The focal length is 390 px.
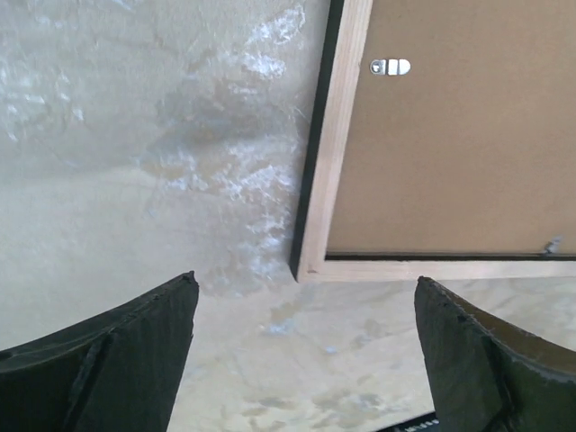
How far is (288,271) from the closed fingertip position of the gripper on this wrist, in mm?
107

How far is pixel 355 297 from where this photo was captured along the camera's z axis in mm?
274

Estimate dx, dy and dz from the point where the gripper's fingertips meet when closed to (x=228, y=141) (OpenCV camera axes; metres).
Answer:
(-0.039, -0.066, 0.065)

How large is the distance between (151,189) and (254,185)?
2.15 inches

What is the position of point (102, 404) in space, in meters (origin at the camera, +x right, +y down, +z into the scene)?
(-0.040, 0.041, 0.087)

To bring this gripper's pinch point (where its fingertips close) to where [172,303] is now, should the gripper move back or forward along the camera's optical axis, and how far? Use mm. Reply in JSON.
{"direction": "back", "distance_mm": 24}

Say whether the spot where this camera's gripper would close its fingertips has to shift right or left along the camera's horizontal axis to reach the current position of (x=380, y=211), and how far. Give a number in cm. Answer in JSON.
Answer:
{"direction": "right", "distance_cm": 5.2}

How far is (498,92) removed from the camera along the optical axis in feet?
0.742

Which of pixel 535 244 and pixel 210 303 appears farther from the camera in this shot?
pixel 535 244

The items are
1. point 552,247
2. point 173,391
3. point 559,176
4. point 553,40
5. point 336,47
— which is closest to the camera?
point 173,391

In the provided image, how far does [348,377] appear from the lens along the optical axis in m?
0.305

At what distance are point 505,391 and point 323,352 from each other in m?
0.228

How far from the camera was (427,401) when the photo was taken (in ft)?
1.120

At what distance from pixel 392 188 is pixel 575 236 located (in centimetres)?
17.7

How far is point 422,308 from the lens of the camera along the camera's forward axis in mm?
130

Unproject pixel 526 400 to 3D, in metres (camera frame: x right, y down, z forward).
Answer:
(0.042, 0.032, 0.063)

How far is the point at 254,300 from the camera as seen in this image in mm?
256

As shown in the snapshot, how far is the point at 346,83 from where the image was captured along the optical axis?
20.7cm

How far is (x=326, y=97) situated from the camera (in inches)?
8.11

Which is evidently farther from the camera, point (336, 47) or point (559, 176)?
point (559, 176)

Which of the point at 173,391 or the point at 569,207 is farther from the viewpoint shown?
the point at 569,207

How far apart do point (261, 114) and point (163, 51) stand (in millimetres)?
55

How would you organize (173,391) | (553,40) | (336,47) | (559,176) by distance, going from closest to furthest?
(173,391) → (336,47) → (553,40) → (559,176)

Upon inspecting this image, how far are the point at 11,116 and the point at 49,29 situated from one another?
1.71 inches

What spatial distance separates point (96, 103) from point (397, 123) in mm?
159

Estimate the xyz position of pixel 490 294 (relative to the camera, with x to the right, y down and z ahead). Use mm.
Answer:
(170, 66, 306)

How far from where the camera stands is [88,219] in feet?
0.701
